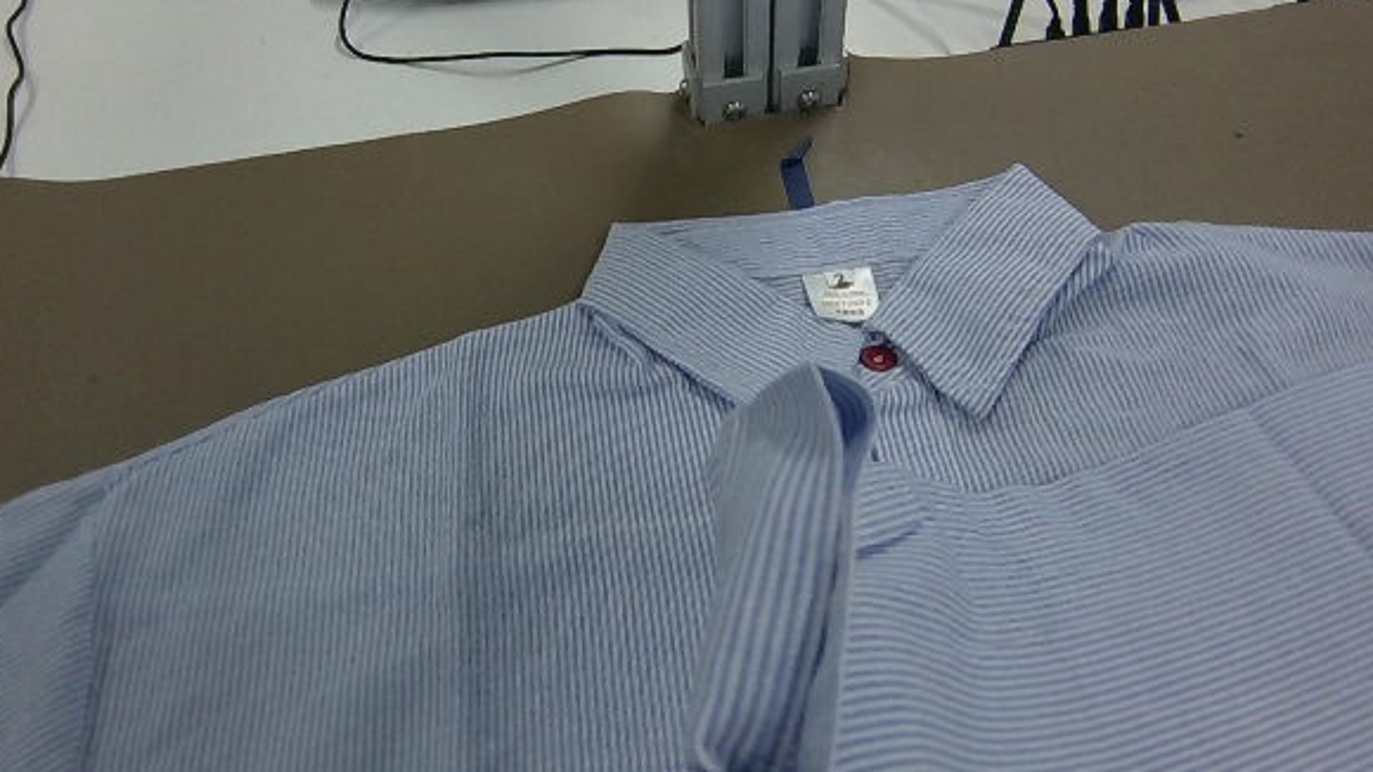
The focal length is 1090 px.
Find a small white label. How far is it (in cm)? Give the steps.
Location: (841, 294)
Endpoints: (810, 300), (876, 294)
Span in pixels = sqrt((876 - 810)^2 + (300 - 294)^2) = 66 px
Actual span ≈ 2.5 cm
Distance = focal length * actual span / span in pixels = 1090 * 2.5 / 66 = 41.3 cm
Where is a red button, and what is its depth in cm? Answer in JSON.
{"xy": [877, 358], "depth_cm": 38.3}
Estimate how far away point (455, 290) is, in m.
0.42
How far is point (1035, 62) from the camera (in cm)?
49.3
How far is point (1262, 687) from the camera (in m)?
0.30
